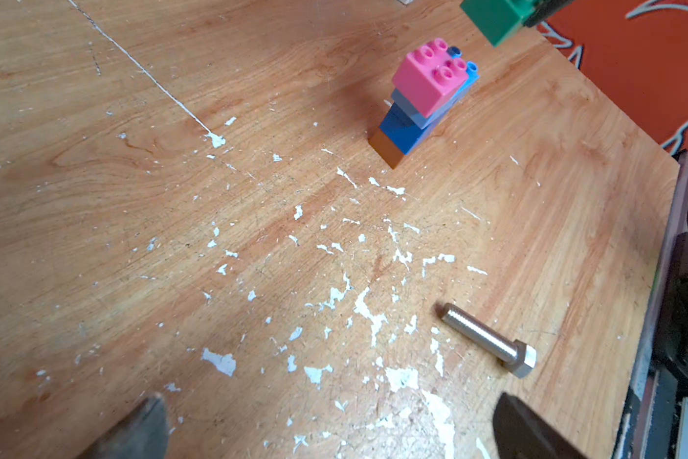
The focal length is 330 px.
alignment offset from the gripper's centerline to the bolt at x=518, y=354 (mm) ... right 131, down 86
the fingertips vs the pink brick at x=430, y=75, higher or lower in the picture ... lower
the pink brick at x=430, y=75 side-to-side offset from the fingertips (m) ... right 0.07
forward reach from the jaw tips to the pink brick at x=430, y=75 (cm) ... 17
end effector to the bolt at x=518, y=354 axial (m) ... 0.10
